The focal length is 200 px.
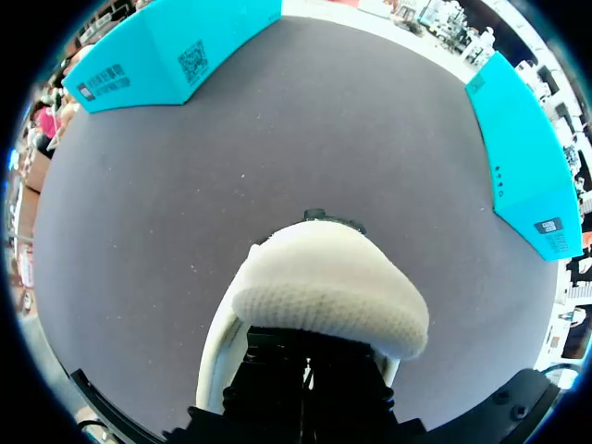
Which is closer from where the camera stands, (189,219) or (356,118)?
(189,219)

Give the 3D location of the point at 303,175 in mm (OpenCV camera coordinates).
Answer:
(-4, -42, 154)

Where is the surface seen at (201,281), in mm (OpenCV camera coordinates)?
(-84, 42, 132)

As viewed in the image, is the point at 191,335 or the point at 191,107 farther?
the point at 191,107

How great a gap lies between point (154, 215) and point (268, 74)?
0.20 meters

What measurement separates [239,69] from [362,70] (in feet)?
0.52

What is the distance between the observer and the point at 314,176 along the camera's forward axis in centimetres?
15.4

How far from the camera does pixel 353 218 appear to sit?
15.1 centimetres

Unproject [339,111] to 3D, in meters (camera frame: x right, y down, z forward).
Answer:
(0.030, -0.117, 0.170)

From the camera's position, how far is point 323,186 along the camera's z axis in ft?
0.50

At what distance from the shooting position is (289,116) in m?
0.16

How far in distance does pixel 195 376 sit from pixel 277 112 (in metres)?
0.26

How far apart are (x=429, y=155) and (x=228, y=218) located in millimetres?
208

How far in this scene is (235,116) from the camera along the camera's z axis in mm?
159

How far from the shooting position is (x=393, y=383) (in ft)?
0.42

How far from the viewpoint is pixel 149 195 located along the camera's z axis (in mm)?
138

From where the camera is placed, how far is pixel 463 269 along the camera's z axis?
15.4 cm

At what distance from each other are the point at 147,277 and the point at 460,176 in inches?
13.55

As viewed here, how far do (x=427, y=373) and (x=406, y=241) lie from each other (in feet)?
0.49

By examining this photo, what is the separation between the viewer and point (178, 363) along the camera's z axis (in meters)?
0.12
